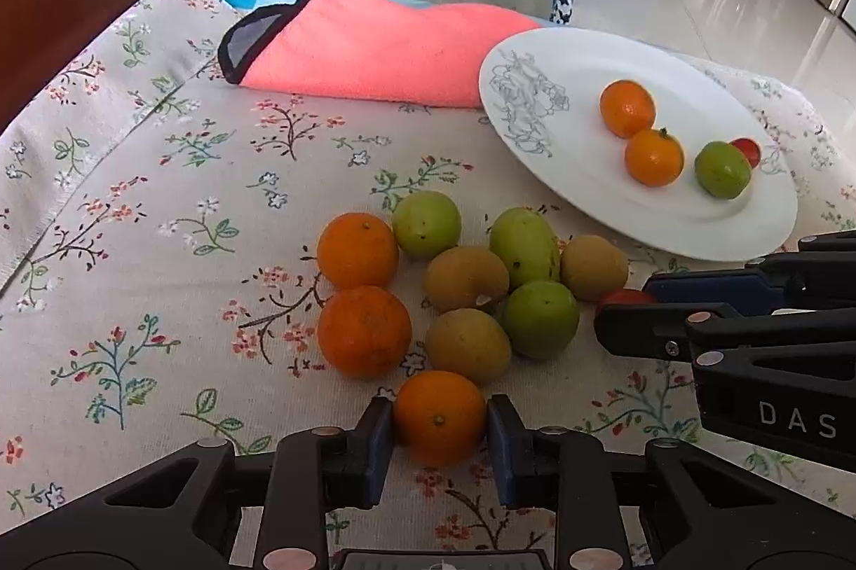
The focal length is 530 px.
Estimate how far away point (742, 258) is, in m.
0.225
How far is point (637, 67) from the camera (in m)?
0.329
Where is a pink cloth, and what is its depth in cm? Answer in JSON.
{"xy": [352, 43], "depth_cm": 28.0}
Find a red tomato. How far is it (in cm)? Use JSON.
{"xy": [749, 148], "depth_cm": 27.4}
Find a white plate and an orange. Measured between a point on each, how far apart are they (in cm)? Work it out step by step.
White plate: at (542, 81), depth ≈ 29.6 cm
Orange: at (364, 335), depth ≈ 16.8 cm
Gap in the image plane ≈ 16.3 cm
Depth gap = 29.6 − 16.8 = 12.8 cm
Total distance = √(gap in the image plane² + depth gap²) = √(16.3² + 12.8²) = 20.7 cm
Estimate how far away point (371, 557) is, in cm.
6.2
